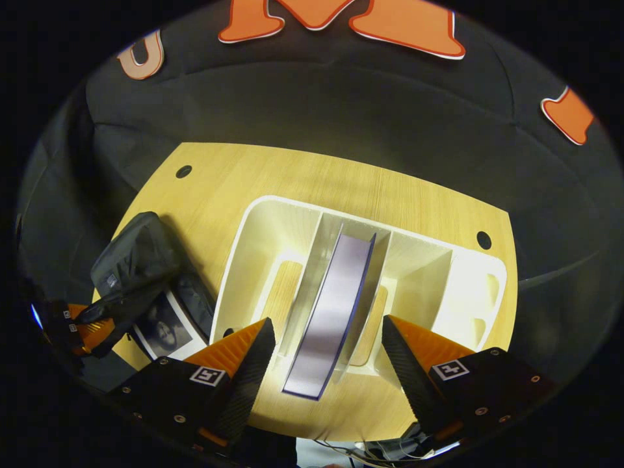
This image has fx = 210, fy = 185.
Input: depth of the surface at <179, 159>
[millimetres] A rough figure will do.
Output: 553 millimeters
Input: How much distance separates the camera from the surface at <392, 273> in millimetres? A rough figure will do.
Output: 327 millimeters
Input: Looking at this photo, is the surface at <185, 206> farther from the camera than the surface at <237, 147>?
Output: no
Input: Please report the distance between the lens and the surface at <396, 243>. [millimetres] A rough figure will do.
Output: 228 millimeters
